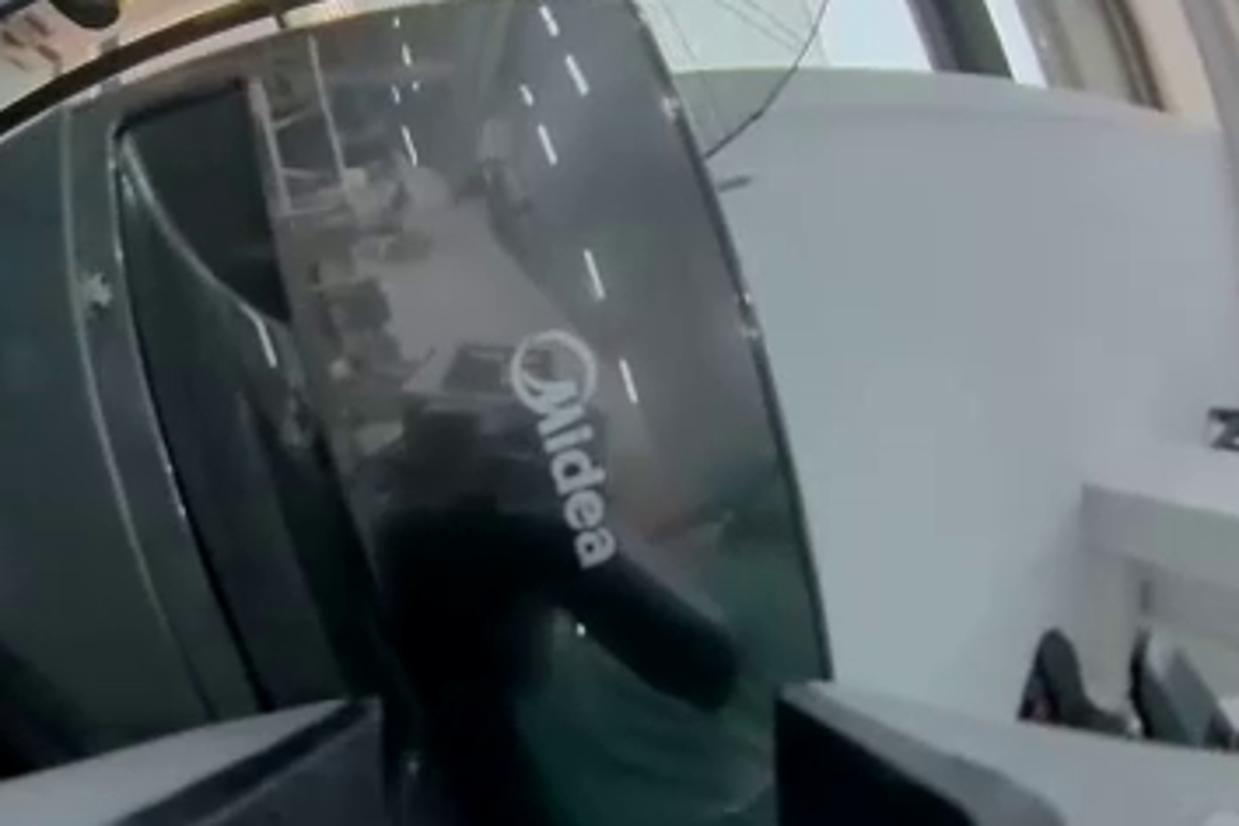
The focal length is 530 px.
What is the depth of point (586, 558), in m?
0.101
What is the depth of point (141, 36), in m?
0.467
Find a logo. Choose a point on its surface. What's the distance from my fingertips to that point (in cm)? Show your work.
Where the fingertips would meet: pixel (598, 680), depth ~ 11.0 cm
Logo: pixel (554, 369), depth ~ 10.1 cm
Ahead = object depth - fingertip depth = 10.1 - 11.0 = -0.9 cm
Right of the fingertips ~ -0.9 cm
Down from the fingertips ~ -6.7 cm
Total distance = sqrt(ahead**2 + right**2 + down**2) = sqrt((-0.9)**2 + (-0.9)**2 + (-6.7)**2) = 6.8 cm
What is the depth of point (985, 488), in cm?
106.5
